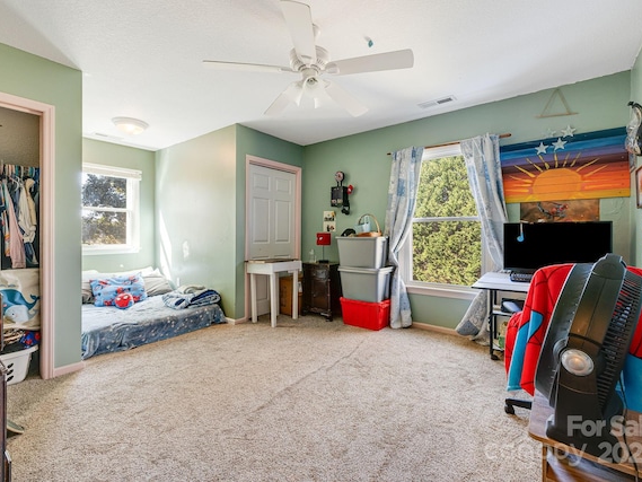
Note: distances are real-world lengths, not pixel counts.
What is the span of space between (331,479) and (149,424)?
1.14m

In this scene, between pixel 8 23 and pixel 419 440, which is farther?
pixel 8 23

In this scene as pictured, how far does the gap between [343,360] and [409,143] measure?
8.51 feet

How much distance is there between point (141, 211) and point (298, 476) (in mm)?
4679

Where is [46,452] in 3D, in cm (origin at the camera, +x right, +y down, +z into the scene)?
(-141, 109, 166)

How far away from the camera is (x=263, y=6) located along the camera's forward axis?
1.89 meters

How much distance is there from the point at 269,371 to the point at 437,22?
9.13 ft

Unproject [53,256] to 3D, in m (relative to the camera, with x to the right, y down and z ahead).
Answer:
(-2.11, 0.12, 2.54)

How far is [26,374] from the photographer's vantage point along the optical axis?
2.48 metres

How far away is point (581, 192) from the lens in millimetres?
2797

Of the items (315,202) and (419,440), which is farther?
(315,202)

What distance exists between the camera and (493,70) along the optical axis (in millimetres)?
2633

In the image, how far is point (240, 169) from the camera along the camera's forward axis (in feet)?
13.1

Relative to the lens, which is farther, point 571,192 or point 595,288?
point 571,192

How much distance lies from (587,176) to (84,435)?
162 inches

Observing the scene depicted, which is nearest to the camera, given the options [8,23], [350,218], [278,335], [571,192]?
[8,23]

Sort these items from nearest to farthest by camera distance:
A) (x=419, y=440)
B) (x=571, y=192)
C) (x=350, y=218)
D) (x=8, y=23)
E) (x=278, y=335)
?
(x=419, y=440)
(x=8, y=23)
(x=571, y=192)
(x=278, y=335)
(x=350, y=218)

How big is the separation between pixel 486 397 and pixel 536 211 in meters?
1.81

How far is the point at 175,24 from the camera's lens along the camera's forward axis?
2.08 meters

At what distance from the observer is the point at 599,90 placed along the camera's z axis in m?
2.73

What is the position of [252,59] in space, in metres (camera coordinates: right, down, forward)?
(-0.53, -1.40, 2.48)

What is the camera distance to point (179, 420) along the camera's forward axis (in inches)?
76.6

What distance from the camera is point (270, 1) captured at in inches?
72.7
